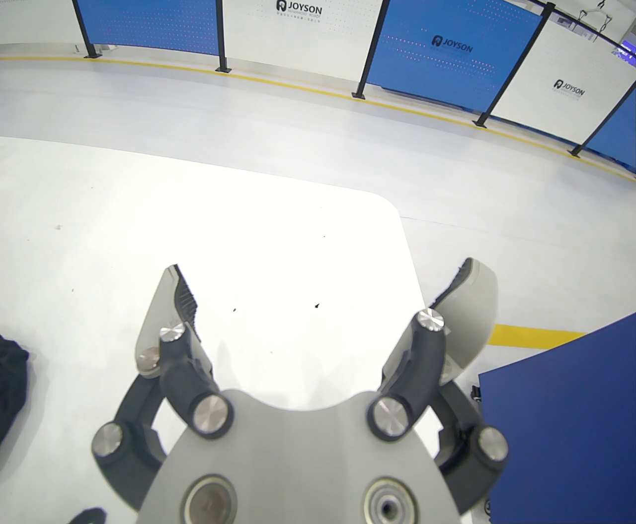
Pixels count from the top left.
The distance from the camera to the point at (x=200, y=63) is 2.30 m.
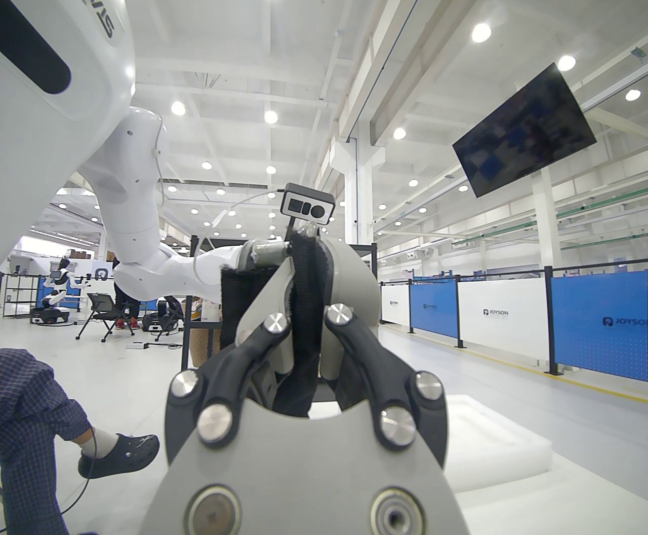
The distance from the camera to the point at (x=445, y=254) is 5.57 m.
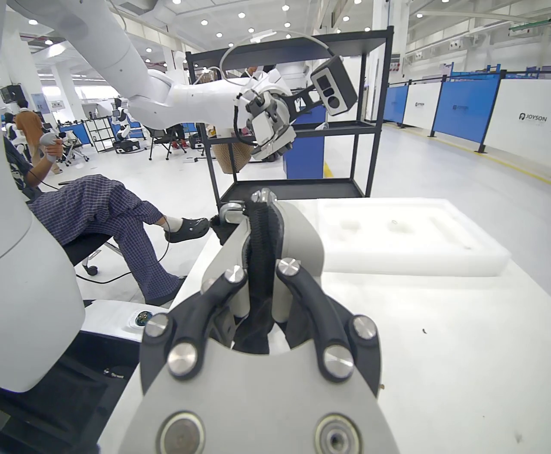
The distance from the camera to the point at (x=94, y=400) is 0.46 m.
